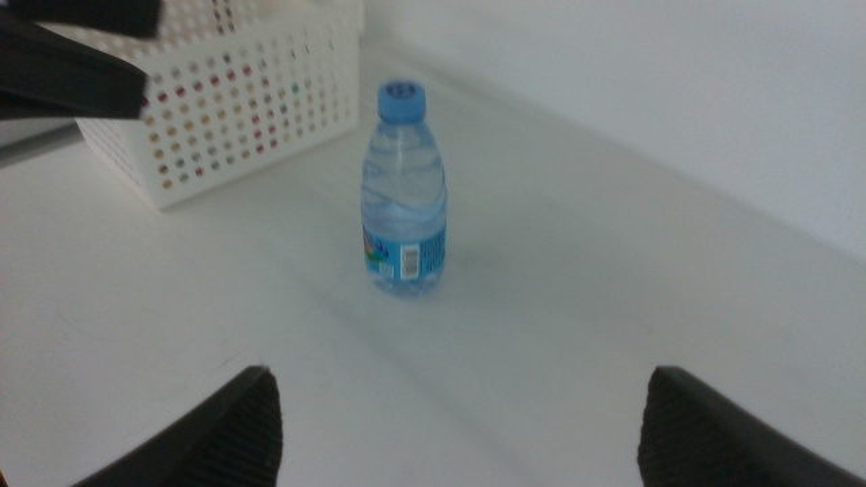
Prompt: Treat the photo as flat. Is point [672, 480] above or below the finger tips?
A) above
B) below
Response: B) below

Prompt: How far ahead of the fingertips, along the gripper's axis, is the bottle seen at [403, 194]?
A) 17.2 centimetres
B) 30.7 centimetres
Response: B) 30.7 centimetres

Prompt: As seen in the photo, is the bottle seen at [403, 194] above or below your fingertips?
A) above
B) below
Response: A) above

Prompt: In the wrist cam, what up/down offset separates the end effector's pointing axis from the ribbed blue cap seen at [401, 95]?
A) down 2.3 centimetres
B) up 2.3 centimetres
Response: B) up 2.3 centimetres

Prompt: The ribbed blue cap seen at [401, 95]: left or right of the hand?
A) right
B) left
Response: B) left

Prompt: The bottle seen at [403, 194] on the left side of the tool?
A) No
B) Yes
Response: B) Yes

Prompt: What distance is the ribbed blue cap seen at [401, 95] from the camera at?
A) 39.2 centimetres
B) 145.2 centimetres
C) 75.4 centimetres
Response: A) 39.2 centimetres

